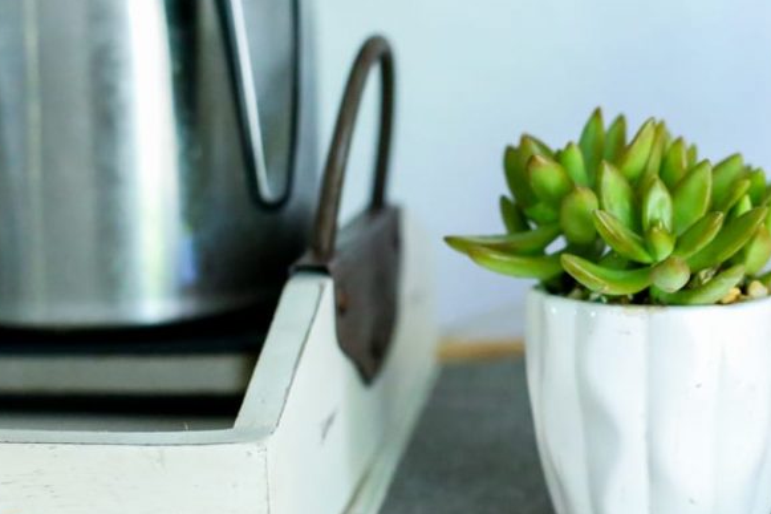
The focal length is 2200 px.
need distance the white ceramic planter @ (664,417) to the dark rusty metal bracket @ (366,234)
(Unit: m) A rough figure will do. 0.17
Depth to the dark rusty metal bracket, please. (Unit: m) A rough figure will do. 0.87
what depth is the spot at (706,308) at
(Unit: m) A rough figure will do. 0.75
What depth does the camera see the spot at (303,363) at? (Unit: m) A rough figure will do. 0.76
